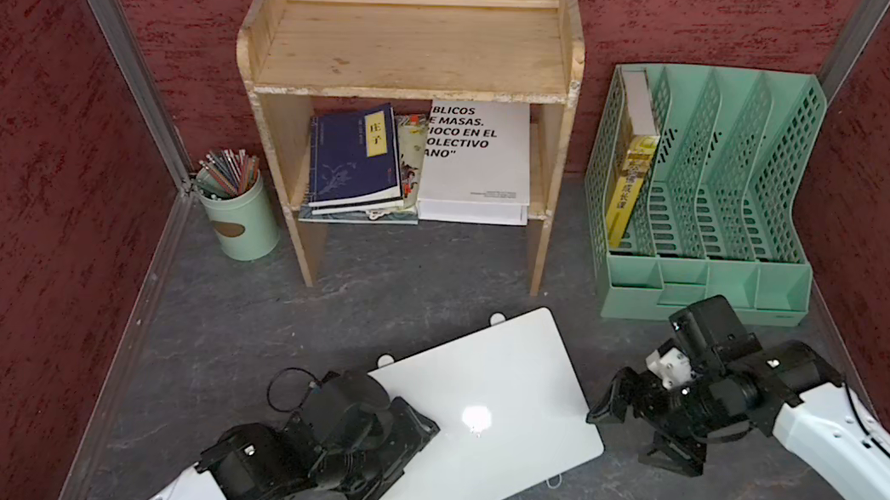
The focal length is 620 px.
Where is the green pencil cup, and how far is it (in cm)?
(252, 235), 106.3 cm
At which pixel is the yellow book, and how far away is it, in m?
(619, 223), 1.061 m
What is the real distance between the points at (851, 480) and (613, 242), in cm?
63.0
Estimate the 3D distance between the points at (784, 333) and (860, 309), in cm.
13.6
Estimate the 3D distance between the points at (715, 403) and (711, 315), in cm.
9.1
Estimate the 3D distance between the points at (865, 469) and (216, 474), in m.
0.526
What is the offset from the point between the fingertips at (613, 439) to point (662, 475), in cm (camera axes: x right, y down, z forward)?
9.5, 8.4, 9.7
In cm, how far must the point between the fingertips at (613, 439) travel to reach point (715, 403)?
17.3
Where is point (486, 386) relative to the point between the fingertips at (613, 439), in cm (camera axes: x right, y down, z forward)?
-15.5, -4.8, 7.4
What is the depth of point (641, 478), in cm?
86.4
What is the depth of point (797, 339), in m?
1.012
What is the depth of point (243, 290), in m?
1.064
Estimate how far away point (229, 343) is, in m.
0.999
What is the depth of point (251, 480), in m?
0.522
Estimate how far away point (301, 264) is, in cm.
101.3
